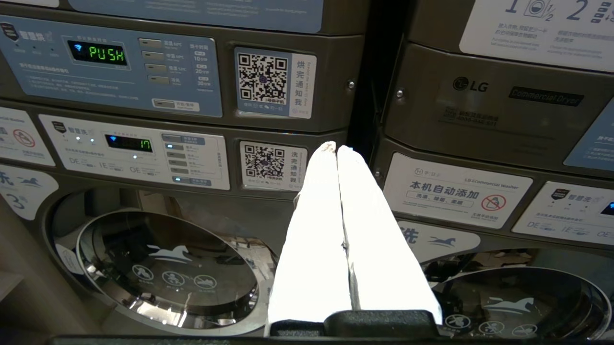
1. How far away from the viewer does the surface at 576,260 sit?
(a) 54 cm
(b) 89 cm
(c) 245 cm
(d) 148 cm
a
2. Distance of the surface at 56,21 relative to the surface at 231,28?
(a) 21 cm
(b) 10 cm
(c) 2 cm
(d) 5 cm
a
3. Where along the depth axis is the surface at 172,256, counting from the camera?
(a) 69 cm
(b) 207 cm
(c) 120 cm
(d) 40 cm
a
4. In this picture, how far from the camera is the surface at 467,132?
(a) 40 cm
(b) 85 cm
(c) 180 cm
a
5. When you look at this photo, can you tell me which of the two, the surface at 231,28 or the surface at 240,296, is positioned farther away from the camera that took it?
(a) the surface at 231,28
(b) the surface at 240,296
b
